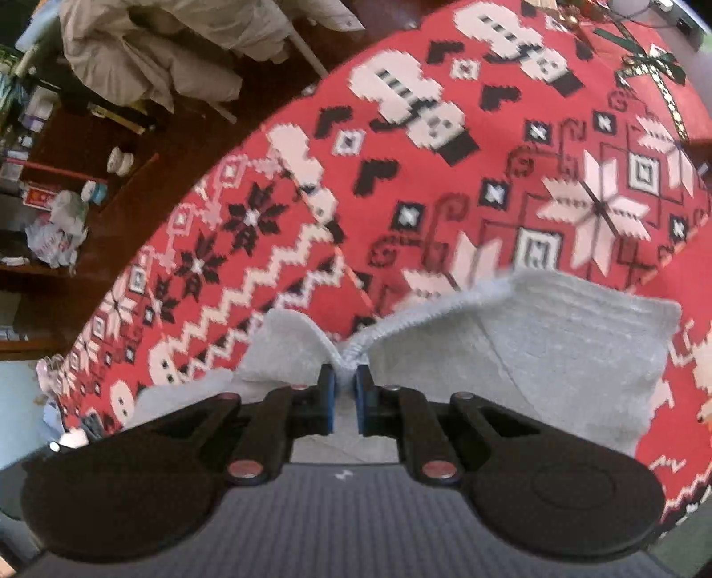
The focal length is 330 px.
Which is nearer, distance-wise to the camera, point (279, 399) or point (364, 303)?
point (279, 399)

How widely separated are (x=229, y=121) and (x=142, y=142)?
595 mm

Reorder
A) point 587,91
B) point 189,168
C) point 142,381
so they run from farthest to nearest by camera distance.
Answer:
point 189,168 > point 142,381 > point 587,91

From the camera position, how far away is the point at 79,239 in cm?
135.5

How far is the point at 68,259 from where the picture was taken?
138.4 centimetres

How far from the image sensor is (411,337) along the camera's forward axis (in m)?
0.213

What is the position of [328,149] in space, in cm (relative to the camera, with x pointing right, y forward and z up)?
(-1.3, 26.9, 12.6)

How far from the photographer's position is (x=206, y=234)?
1.041ft

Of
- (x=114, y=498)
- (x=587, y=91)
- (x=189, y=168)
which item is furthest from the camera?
(x=189, y=168)

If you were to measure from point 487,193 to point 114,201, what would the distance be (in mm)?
1625

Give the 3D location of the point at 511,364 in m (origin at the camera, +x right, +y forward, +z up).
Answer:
(0.113, 0.199, -0.048)

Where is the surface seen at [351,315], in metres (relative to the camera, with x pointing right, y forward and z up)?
(0.006, 0.251, -0.016)

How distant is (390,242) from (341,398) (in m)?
0.134

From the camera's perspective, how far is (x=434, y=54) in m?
0.235

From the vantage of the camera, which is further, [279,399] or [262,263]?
[262,263]

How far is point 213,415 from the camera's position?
7.4 cm

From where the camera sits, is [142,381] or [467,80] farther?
[142,381]

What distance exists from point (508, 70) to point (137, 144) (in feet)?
5.141

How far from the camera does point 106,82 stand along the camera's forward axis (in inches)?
19.52

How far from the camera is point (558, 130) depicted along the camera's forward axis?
0.638 ft

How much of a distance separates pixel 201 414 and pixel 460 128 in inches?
10.04

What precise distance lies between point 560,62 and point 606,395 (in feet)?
0.903

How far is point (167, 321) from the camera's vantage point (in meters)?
0.332
